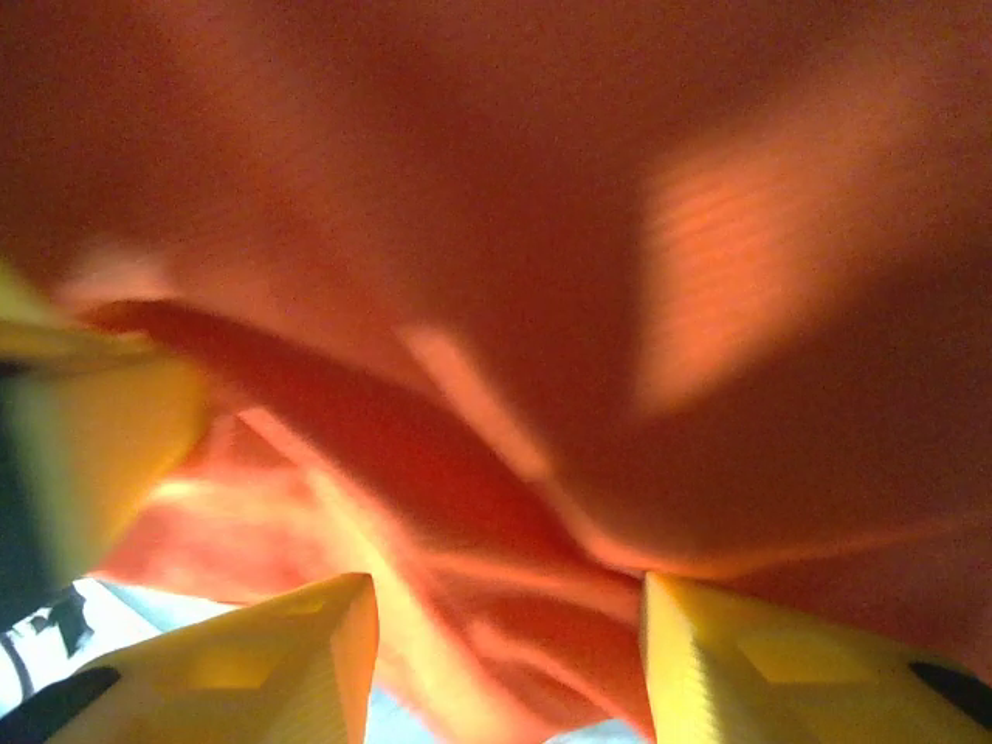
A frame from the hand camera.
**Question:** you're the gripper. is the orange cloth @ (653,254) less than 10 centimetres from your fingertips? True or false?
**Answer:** True.

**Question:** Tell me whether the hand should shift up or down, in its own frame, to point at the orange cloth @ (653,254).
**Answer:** Up.

